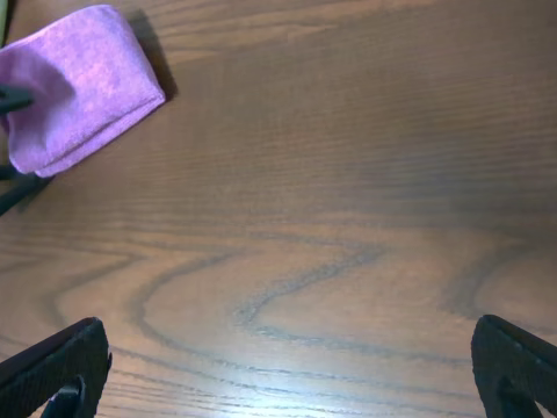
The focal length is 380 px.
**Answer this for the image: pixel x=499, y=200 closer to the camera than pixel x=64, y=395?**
no

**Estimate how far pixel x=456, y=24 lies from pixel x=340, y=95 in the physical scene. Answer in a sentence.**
distance from pixel x=340, y=95 to pixel x=456, y=24 is roughly 9.4 cm

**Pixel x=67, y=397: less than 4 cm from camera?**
no

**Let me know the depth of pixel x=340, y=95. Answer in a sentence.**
The camera is separated from pixel x=340, y=95 by 28.1 cm.

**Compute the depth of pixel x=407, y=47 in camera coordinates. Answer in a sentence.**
The camera is separated from pixel x=407, y=47 by 27.2 cm.

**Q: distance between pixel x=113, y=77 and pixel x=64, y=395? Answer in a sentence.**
The Euclidean distance from pixel x=113, y=77 to pixel x=64, y=395 measures 30.1 cm.

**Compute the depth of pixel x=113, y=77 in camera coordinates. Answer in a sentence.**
In this image, the depth of pixel x=113, y=77 is roughly 32.3 cm.

